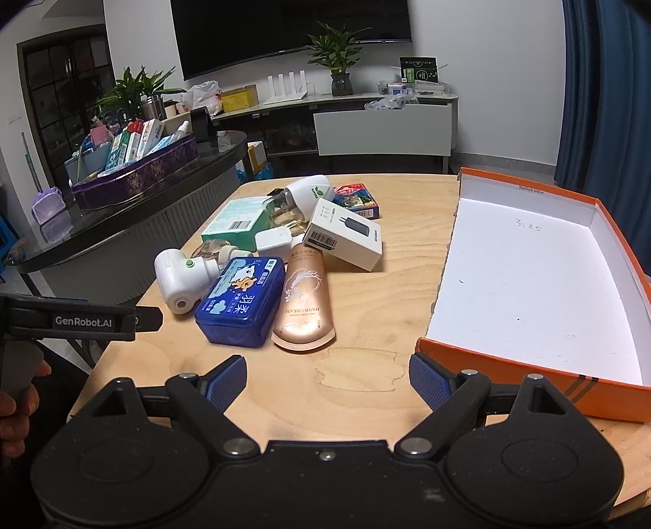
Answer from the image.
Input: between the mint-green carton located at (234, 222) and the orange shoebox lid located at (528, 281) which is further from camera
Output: The mint-green carton.
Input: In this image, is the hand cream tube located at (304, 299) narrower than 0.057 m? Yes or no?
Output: Yes.
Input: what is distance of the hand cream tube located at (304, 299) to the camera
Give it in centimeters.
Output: 25.4 cm.
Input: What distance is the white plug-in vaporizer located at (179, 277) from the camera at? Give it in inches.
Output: 10.4 in.
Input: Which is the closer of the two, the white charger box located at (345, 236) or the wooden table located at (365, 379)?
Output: The wooden table.
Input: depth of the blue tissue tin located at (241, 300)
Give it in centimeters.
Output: 24.1 cm.
